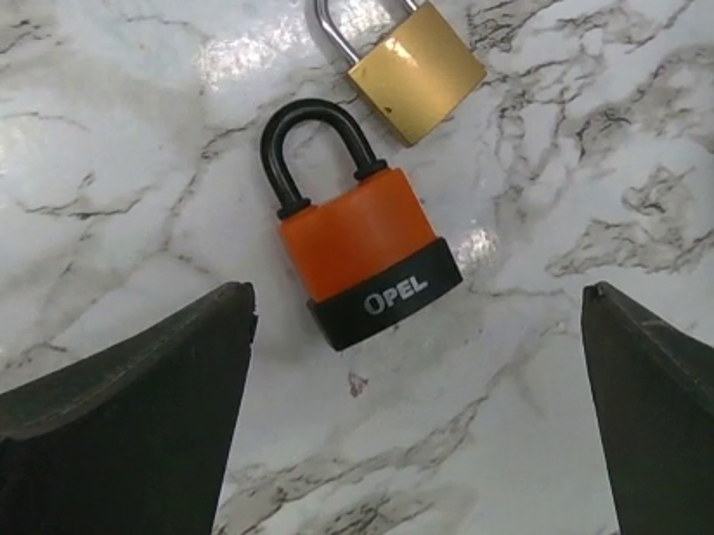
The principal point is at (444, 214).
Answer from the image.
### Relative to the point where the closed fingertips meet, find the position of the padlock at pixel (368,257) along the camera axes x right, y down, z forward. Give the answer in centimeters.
[-1.6, -0.6, 5.2]

